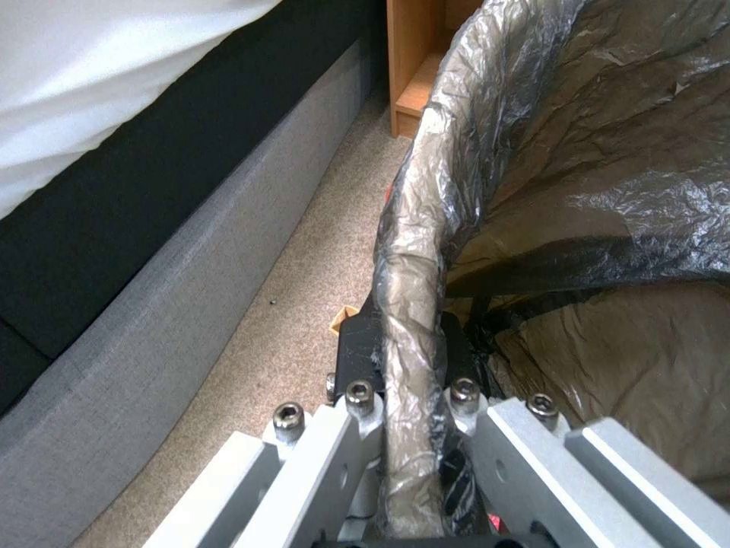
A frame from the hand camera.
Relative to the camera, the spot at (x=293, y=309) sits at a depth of 66.4 cm.
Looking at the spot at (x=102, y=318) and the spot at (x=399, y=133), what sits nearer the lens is the spot at (x=102, y=318).
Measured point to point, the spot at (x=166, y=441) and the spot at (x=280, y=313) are 23.0 cm apart.
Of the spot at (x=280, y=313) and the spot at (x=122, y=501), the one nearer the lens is the spot at (x=122, y=501).
